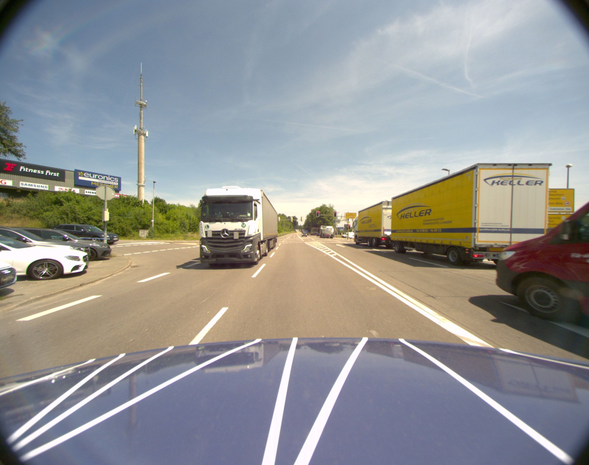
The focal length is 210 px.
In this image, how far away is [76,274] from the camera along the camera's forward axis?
7291 mm

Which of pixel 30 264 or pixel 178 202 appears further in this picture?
pixel 178 202

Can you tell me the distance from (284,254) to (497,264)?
38.2 feet

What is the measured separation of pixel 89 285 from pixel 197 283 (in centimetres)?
350

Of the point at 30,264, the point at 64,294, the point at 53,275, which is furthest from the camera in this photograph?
the point at 53,275

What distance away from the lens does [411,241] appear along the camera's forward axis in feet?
40.8

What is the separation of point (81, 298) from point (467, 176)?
13.6m

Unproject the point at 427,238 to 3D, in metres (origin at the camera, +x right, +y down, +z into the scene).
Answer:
(6.86, 0.21, 10.76)

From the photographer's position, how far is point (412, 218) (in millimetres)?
12250

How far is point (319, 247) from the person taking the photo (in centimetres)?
2175

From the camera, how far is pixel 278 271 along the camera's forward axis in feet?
29.0

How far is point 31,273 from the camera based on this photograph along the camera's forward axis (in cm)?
648

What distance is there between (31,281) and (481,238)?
15.8 metres

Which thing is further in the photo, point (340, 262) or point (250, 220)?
point (340, 262)

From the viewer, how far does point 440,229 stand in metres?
9.80

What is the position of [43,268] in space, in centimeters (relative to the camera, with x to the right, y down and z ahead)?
(-817, 111, 670)

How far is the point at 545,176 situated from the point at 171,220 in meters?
46.1

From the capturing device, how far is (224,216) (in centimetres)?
1024

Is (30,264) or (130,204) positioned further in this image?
(130,204)

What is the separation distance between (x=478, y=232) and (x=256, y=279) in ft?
27.5

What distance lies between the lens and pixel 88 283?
7186mm

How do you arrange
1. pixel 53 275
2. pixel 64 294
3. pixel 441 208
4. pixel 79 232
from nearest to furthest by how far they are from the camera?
1. pixel 64 294
2. pixel 53 275
3. pixel 441 208
4. pixel 79 232

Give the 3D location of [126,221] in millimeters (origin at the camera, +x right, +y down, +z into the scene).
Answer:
(-23388, -1870, 28577)
